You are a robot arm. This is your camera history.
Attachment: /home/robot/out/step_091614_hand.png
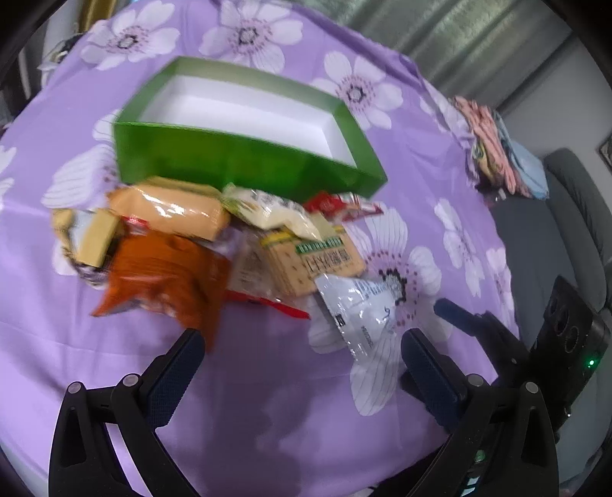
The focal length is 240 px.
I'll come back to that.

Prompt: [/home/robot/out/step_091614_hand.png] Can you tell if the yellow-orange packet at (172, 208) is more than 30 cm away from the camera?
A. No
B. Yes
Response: A.

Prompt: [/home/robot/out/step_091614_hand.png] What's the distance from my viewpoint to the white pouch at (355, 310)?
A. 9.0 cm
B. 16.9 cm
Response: B.

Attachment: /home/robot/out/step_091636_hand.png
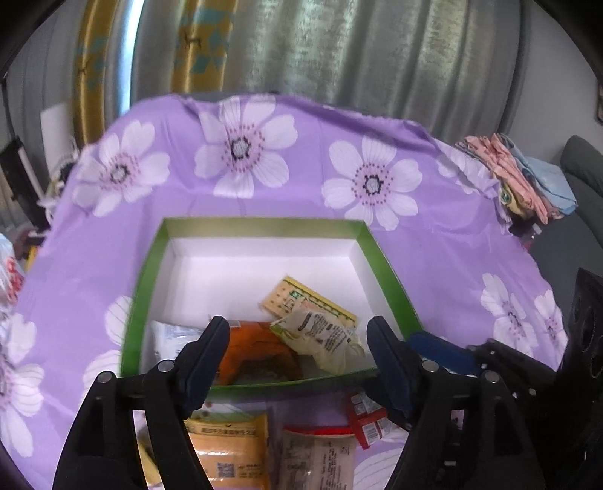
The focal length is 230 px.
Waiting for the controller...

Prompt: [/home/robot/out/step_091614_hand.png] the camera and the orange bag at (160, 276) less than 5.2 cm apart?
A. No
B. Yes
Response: A.

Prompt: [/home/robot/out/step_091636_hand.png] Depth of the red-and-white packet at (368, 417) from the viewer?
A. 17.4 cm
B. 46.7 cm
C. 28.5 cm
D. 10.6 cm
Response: A.

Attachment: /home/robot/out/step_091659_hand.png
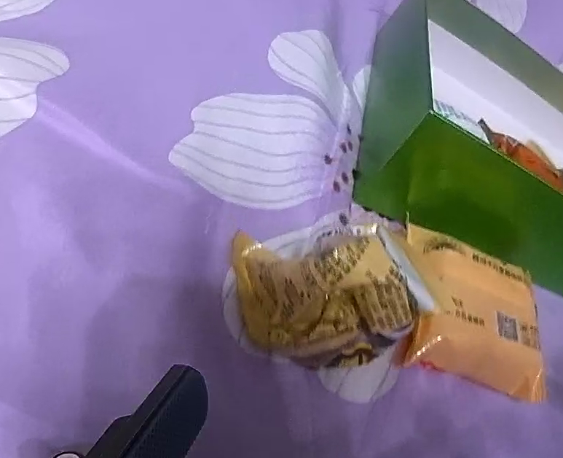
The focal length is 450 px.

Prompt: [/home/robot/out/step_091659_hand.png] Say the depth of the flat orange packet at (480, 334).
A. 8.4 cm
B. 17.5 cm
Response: B.

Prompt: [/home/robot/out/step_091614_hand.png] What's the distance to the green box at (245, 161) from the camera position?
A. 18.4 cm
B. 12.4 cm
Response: A.

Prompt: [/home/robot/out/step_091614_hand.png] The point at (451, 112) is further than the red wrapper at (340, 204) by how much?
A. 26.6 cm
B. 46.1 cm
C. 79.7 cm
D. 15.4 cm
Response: A.

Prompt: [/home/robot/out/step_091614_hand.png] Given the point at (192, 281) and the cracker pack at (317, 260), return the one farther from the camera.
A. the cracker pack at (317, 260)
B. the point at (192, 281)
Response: A.

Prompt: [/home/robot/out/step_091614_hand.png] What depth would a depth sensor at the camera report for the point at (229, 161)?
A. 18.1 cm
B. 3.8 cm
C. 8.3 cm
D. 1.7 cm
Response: A.

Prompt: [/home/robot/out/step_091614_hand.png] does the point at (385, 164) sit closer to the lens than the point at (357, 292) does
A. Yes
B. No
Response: B.

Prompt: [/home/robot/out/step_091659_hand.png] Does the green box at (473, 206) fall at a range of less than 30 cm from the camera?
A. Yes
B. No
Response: A.

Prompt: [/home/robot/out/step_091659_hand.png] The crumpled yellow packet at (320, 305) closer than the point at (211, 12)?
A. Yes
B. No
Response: A.

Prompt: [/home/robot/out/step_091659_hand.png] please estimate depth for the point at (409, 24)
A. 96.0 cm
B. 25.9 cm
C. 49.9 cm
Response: B.

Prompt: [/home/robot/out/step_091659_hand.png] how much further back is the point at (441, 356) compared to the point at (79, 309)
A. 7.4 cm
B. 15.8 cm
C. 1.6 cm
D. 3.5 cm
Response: D.

